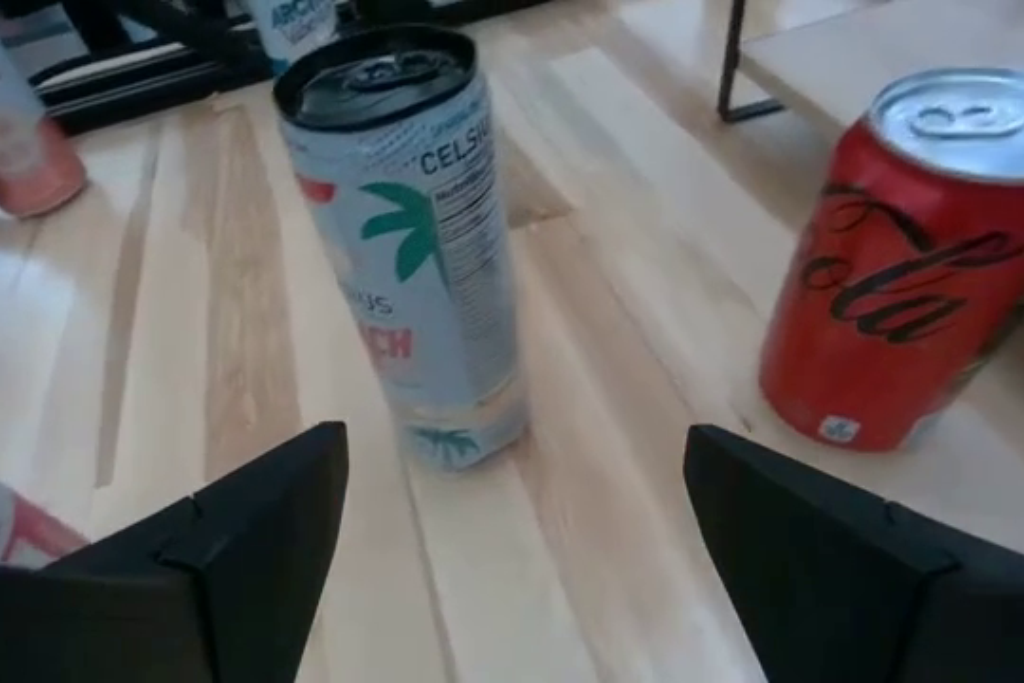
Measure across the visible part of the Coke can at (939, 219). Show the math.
Physical span ≈ 12.6 cm
Opposite edges: (854, 448), (995, 69)
Span in the image = sqrt((995 - 854)^2 + (448 - 69)^2) = 404 px
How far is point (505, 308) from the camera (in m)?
0.201
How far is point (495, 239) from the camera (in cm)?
18.2
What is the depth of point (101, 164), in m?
0.481
